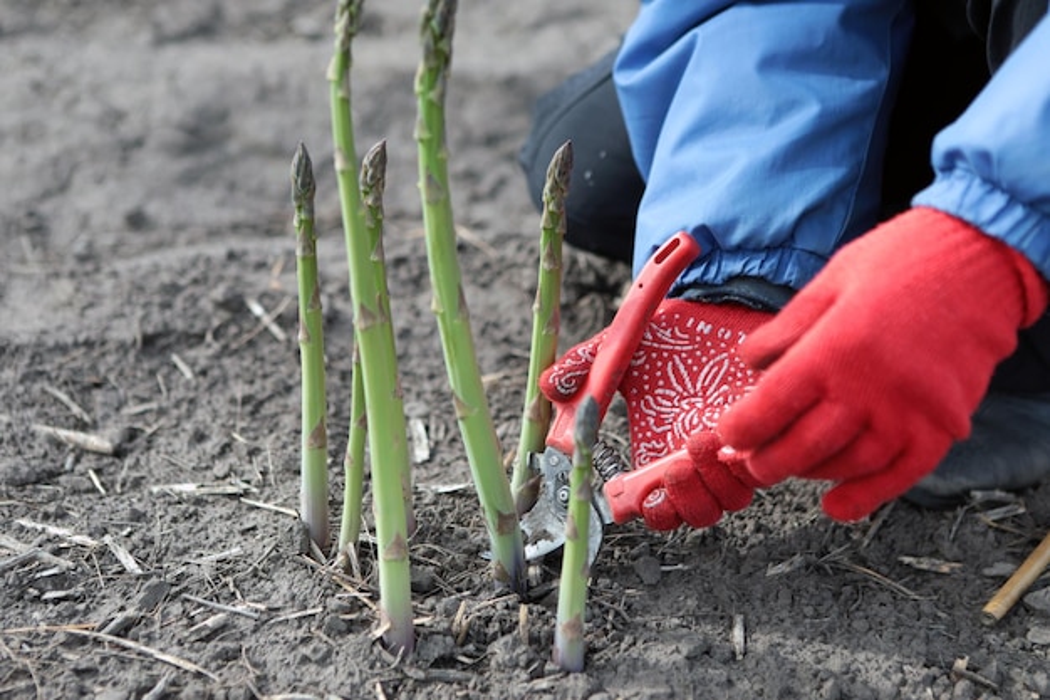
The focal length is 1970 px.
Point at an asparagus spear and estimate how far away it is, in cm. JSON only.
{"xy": [309, 355], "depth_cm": 105.1}
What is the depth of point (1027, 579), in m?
1.101
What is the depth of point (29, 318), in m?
1.365
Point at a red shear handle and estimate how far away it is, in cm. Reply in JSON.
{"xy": [624, 336], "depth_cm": 106.8}
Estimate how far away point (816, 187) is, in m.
1.131
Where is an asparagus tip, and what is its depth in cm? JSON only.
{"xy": [302, 177], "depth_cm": 101.4}
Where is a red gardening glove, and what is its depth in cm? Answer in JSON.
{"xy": [883, 360], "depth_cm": 90.7}
